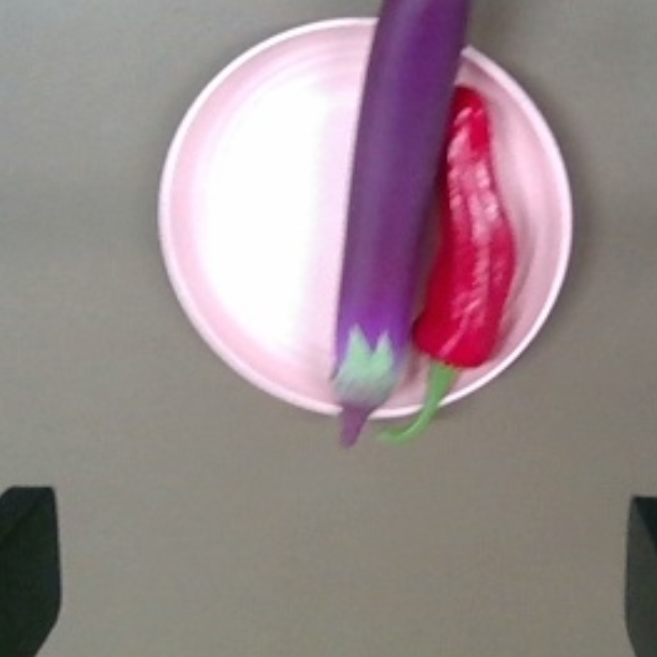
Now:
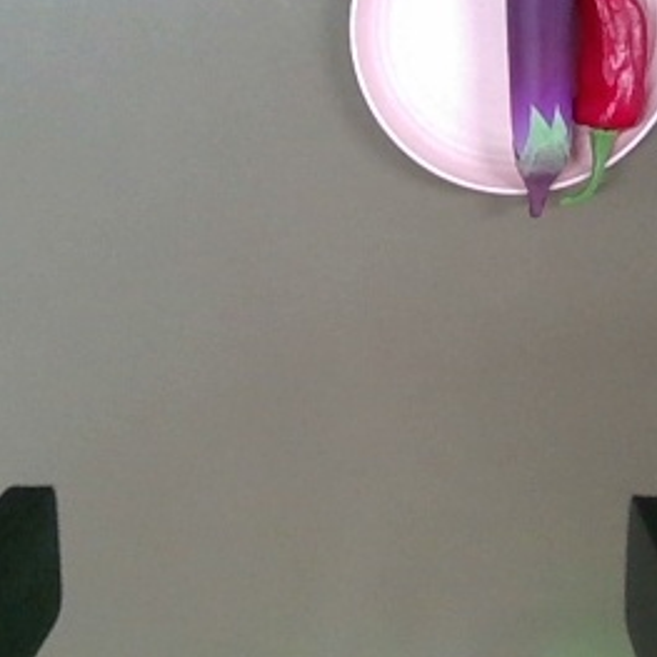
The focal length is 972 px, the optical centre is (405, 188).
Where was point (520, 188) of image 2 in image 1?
[336, 407]
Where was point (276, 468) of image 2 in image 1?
hidden
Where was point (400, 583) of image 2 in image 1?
out of view
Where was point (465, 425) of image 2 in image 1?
[244, 645]
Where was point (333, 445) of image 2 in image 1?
[89, 634]
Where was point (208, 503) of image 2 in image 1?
out of view
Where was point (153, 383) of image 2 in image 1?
out of view
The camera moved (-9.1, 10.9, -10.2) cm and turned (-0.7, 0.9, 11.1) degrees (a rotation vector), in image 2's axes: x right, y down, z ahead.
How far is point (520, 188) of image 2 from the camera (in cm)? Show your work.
Match in image 1: (336, 407)
Lens distortion: small
Corrected for the turn = (336, 407) rotated by (0.7, -0.9, -11.1) degrees = (363, 405)
Disparity in y = 405 - 188 = 217 px
Pixels from centre = 405 - 188 = 217 px
Depth = (focal length × move down - pixels from centre × move ahead) / disparity = (972 × 10.9 - 217 × (-10.2)) / 217 = (10594.8 - (-2213.4)) / 217 = 12808.2 / 217 = 59.0 cm
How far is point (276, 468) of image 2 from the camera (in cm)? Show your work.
Match in image 1: hidden, so can't triangulate
Depth ≈ 66.9 cm
